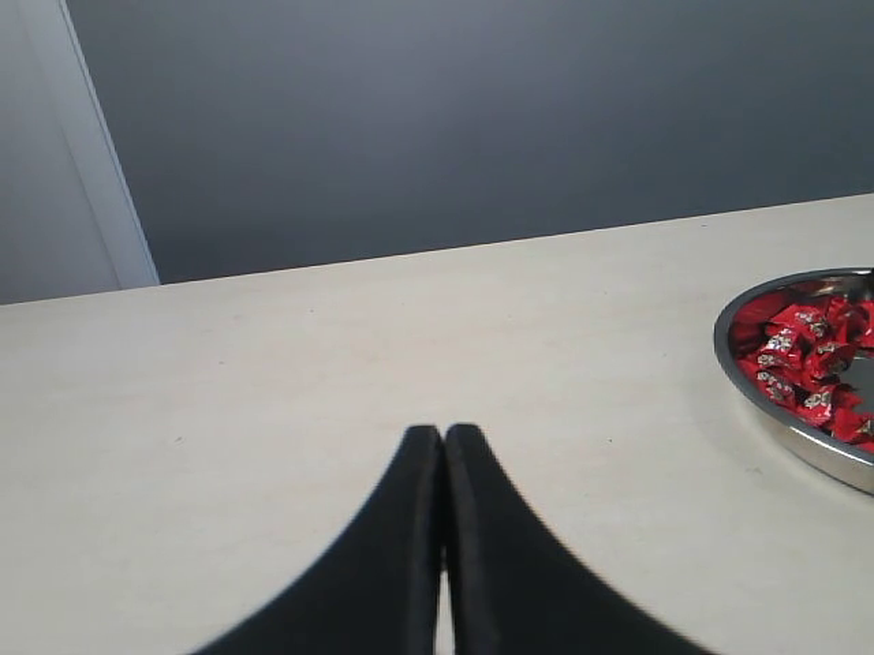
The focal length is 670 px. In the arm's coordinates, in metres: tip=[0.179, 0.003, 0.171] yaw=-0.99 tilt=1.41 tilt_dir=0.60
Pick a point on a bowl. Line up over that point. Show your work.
Bowl: at (836, 457)
Spot straight below the gripper: below the picture
Error right in the picture ≈ 0.199 m
Error up in the picture ≈ 0.181 m
Picture right, in the arm's axes = (cos(yaw), sin(yaw)) = (cos(-0.99), sin(-0.99)) = (0.549, -0.836)
Picture up, in the arm's axes = (-sin(yaw), cos(yaw)) = (0.836, 0.549)
Move = error right × picture right + error up × picture up = 0.199 × (0.549, -0.836) + 0.181 × (0.836, 0.549) = (0.261, -0.067) m
Target = tip + move = (0.179, 0.003) + (0.261, -0.067) = (0.440, -0.064) m
Distance to move = √(0.261² + (-0.067)²) = 0.269 m
Lined up already (within 0.02 m)? 0.269 ≥ 0.02, so no
